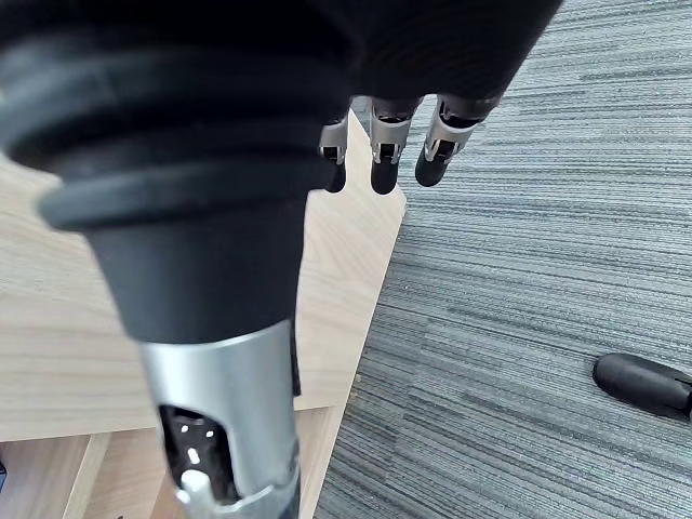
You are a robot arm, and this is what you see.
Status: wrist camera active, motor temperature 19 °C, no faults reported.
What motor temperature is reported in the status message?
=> 19 °C.
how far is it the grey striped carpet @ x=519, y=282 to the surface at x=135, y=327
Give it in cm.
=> 62.9 centimetres.
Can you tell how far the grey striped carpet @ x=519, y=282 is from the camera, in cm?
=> 57.2 centimetres.
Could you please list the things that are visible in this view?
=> Robotic fingers, pale wooden furniture, striped carpet and a black rounded object.
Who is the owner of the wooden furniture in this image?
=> The photograph does not reveal who owns the wooden furniture.
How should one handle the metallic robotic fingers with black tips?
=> One should handle them gently and avoid forcing their joints, as the mechanisms could be damaged.
